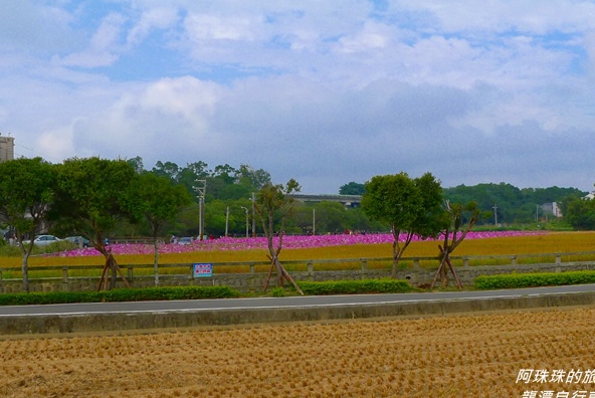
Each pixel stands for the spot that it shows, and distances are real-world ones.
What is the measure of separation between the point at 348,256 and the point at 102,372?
913 inches

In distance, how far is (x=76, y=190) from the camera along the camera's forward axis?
22690 millimetres

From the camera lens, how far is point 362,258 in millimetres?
26547

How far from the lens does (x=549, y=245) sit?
119 ft

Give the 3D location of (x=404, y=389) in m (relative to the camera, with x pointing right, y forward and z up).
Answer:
(1.51, 10.16, -2.69)

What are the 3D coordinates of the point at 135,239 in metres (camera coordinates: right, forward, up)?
(-11.41, 51.18, -2.87)

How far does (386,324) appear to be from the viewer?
16.5 meters

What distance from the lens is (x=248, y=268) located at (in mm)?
25756

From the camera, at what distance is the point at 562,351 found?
494 inches

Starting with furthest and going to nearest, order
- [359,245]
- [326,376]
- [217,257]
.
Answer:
[359,245], [217,257], [326,376]

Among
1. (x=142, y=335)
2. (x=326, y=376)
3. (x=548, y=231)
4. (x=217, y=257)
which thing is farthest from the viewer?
(x=548, y=231)

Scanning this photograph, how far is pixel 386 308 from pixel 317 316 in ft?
6.07

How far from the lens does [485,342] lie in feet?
44.6

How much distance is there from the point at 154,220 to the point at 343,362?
14.1 metres

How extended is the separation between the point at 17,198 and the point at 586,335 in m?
16.8

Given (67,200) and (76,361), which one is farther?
(67,200)

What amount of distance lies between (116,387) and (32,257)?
24.4 meters

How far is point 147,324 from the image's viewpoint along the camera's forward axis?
16.1 m

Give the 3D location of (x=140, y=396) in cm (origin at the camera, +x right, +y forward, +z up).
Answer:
(-209, 971, -263)

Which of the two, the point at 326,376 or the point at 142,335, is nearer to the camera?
the point at 326,376

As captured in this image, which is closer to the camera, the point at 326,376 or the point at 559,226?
the point at 326,376

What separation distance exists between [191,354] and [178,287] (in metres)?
10.1

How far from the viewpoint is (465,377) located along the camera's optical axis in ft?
35.2
